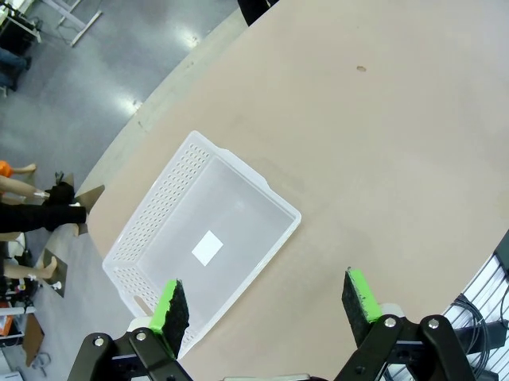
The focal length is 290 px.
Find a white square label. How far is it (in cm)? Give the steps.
Position in the image: (208, 248)
Edge pixels: (199, 241), (215, 254)
Size in pixels = √((215 - 199)² + (254 - 241)²) = 21 px
Physical size ≈ 3.6 cm
Distance = focal length · physical size / size in pixels = 290 · 3.6 / 21 = 49.7 cm
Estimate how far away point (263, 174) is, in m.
0.46
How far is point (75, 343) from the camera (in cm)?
159.9
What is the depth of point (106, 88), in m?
1.83
